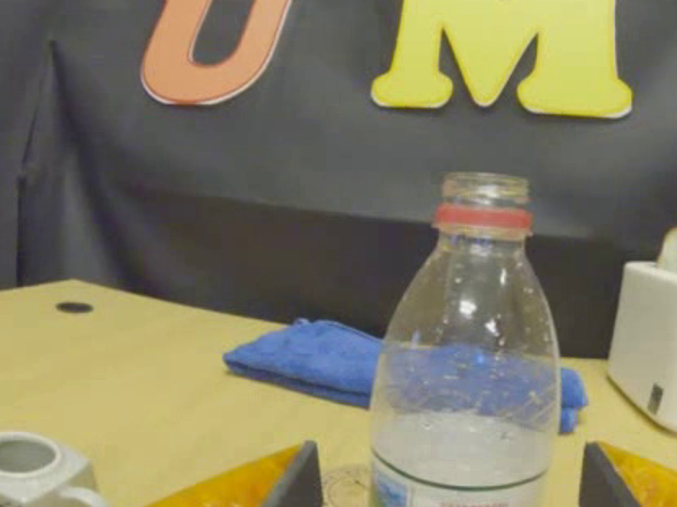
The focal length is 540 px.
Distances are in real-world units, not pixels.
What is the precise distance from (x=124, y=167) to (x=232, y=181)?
10.49 inches

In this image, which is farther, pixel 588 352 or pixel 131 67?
pixel 131 67

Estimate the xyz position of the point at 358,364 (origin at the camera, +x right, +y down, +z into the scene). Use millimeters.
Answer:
(15, 116, 477)

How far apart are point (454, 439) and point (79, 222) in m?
1.034

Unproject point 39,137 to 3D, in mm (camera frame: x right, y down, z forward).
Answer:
(-677, -265, 995)

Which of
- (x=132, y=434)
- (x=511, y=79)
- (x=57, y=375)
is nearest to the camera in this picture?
(x=132, y=434)

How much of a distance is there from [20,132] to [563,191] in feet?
3.563

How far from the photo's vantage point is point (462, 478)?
5.93 inches

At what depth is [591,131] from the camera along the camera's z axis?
1.930 feet

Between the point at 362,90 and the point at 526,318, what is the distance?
0.645m

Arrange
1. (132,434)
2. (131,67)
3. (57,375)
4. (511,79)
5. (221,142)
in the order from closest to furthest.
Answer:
(132,434) → (57,375) → (511,79) → (221,142) → (131,67)

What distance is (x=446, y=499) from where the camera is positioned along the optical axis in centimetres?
15.2

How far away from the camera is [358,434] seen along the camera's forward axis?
0.395 meters

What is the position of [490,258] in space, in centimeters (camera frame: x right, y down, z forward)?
(4.9, 0.2, 16.4)

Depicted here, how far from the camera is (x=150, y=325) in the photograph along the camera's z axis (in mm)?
671

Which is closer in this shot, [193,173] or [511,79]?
[511,79]

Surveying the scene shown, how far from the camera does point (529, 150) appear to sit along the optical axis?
0.628 m

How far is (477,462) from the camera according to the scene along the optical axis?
15.0 centimetres

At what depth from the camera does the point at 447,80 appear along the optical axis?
0.674 meters

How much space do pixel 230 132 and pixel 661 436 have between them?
76.4cm

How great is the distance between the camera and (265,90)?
0.805m

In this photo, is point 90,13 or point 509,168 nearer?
point 509,168

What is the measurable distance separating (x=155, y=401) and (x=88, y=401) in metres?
0.062
